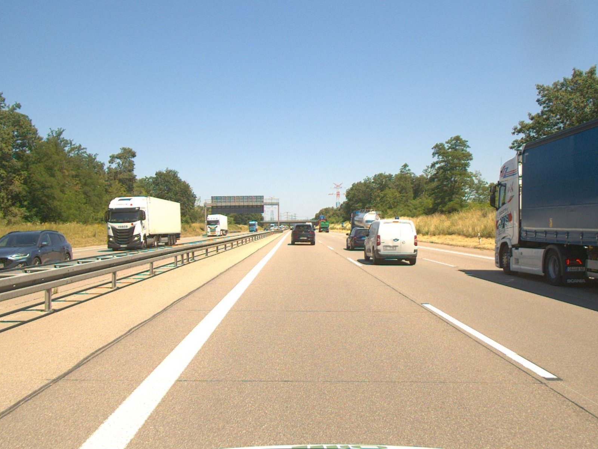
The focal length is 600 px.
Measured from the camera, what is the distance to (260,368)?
6.50 m

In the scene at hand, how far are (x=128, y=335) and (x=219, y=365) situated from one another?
2274 mm

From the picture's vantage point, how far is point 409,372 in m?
6.32

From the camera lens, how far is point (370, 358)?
7.08 metres

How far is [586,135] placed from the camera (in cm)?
1469

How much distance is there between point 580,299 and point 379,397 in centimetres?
913

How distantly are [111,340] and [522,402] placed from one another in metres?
5.27

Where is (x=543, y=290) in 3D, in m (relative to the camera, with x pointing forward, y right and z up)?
(14.65, 5.97, -1.54)

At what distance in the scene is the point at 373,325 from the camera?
935cm

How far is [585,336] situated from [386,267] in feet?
46.0

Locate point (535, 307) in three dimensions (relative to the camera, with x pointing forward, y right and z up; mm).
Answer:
(11562, 4552, -1527)

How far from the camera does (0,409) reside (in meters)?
5.11

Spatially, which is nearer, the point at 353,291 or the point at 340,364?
the point at 340,364

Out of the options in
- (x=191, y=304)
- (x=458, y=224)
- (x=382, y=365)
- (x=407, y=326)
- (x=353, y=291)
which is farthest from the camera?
(x=458, y=224)

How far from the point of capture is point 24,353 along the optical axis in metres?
7.32

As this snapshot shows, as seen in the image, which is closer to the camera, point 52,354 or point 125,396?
point 125,396

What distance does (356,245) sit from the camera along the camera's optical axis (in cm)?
3848

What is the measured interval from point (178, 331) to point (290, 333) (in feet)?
5.38

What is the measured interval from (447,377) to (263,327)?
3.63 m

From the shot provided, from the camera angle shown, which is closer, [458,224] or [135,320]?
[135,320]

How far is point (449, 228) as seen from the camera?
62315mm

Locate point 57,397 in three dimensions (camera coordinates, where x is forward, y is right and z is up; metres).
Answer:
(5.46, -2.17, -1.48)

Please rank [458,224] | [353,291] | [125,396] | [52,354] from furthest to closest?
1. [458,224]
2. [353,291]
3. [52,354]
4. [125,396]
